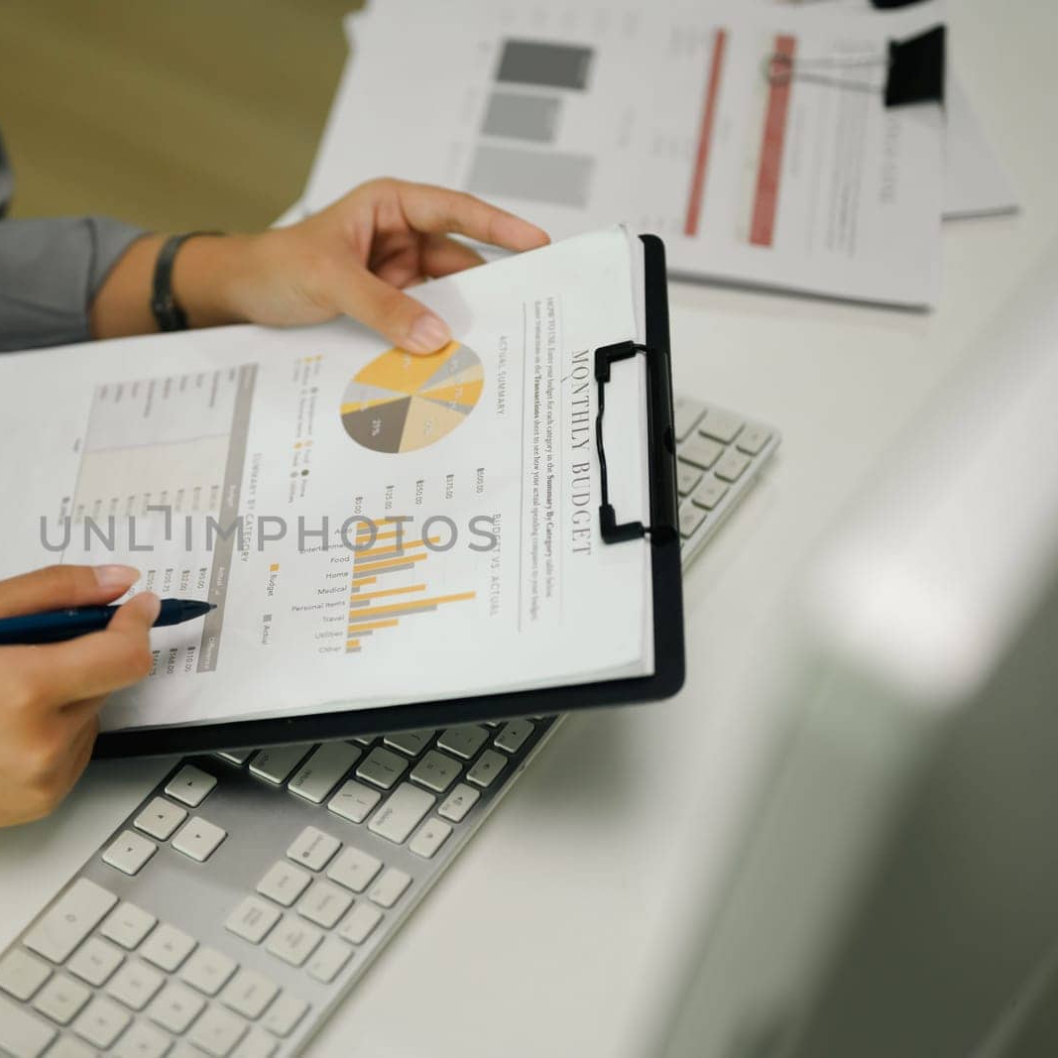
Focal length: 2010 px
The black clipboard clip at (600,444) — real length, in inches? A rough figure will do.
3 inches
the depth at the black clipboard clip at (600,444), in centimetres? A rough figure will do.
80 centimetres
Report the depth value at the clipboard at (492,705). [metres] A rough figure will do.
0.76 metres
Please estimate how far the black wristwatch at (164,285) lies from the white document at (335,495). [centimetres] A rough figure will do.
24 centimetres
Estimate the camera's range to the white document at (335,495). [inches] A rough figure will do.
34 inches
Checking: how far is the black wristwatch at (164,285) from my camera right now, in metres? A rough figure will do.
1.04 metres
